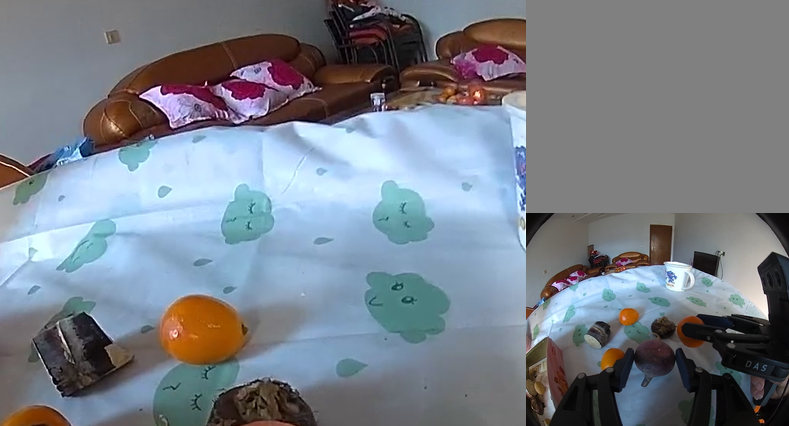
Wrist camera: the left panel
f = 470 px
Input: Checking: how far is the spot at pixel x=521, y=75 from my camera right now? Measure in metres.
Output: 2.860 metres.
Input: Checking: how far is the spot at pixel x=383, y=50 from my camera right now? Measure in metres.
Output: 3.759 metres.
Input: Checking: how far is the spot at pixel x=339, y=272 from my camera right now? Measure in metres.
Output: 0.280 metres.
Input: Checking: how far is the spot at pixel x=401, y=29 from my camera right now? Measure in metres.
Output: 3.748 metres.
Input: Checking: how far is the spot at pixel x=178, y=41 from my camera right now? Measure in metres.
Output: 3.189 metres.
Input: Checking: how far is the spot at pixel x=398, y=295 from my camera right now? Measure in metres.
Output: 0.246 metres.
